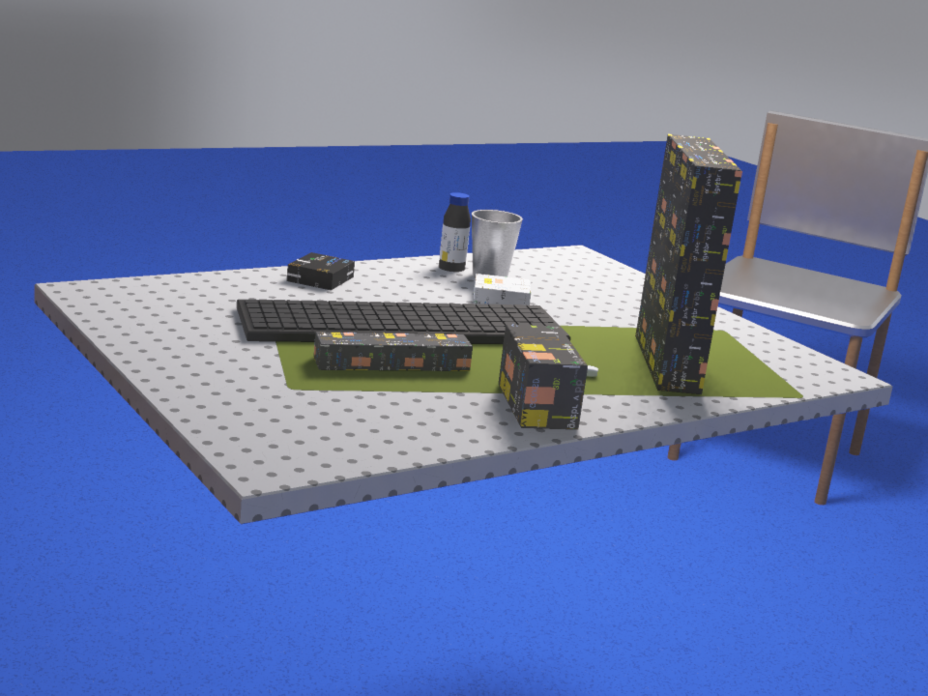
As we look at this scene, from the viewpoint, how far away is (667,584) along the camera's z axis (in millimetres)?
2708

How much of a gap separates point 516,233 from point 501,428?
58.9 cm

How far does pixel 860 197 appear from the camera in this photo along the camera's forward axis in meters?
3.319

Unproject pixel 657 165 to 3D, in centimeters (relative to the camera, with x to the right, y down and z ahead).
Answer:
(104.7, -98.4, 705.7)

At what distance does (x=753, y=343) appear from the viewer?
73.32 inches

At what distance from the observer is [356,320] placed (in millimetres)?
1716

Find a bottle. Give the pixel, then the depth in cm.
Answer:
[455,234], 202.0 cm

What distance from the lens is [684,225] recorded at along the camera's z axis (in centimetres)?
156.8

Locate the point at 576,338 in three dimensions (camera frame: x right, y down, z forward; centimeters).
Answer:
(15.5, -1.3, 179.6)

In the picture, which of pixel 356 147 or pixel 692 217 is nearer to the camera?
pixel 692 217

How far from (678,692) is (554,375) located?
1093 millimetres

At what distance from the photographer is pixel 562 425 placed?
4.868 feet

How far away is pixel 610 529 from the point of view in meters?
2.917

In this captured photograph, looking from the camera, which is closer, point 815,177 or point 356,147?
point 815,177

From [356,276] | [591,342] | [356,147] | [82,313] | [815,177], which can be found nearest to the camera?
[82,313]

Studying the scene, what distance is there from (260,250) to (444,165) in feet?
6.375

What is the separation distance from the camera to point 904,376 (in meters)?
4.147

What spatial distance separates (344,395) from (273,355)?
146 mm
